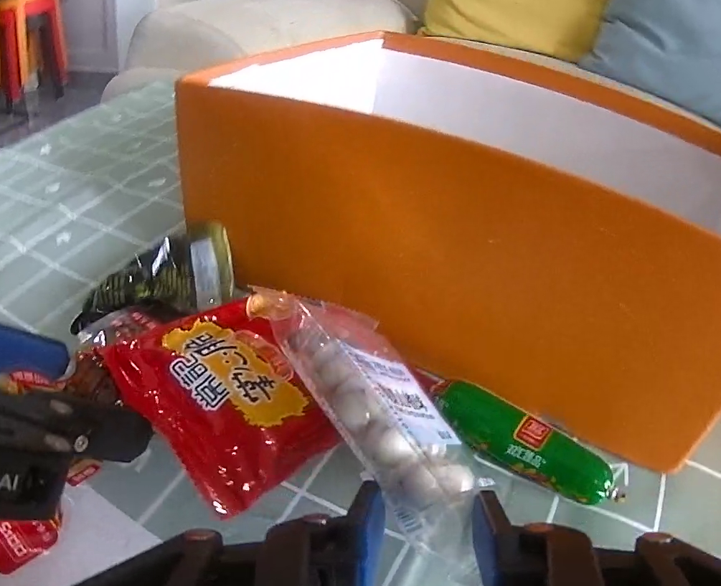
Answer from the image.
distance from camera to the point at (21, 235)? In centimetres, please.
35.9
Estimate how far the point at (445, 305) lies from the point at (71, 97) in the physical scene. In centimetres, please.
252.4
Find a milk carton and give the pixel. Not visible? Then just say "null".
null
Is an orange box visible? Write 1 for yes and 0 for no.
1
